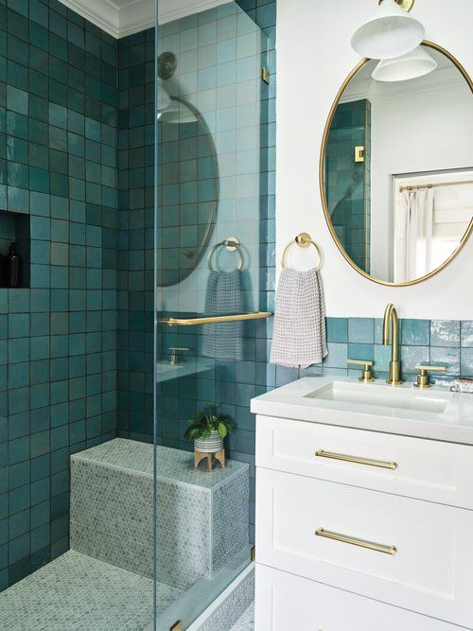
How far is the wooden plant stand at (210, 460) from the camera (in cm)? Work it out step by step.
Edge pixels: (193, 460), (225, 460)
Physical span ≈ 10.4 cm
Span in the image = 225 - 193 = 32 px
Focal length ≈ 490 px
Distance = focal length · physical span / span in the image = 490 · 10.4 / 32 = 159.2 cm
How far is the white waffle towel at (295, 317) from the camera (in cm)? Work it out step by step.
Edge pixels: (303, 270), (296, 368)
Physical span ≈ 35.5 cm
Span in the image = √((303 - 296)² + (368 - 270)²) = 98 px
Distance = focal length · physical span / span in the image = 490 · 35.5 / 98 = 177.5 cm
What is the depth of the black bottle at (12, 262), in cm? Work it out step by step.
Edge pixels: (13, 242), (13, 288)
Physical span ≈ 17.7 cm
Span in the image = 288 - 242 = 46 px
Distance = focal length · physical span / span in the image = 490 · 17.7 / 46 = 188.5 cm
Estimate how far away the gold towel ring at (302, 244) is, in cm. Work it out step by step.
Edge pixels: (281, 254), (322, 254)
Physical span ≈ 15.1 cm
Span in the image = 322 - 281 = 41 px
Distance = focal length · physical span / span in the image = 490 · 15.1 / 41 = 180.5 cm
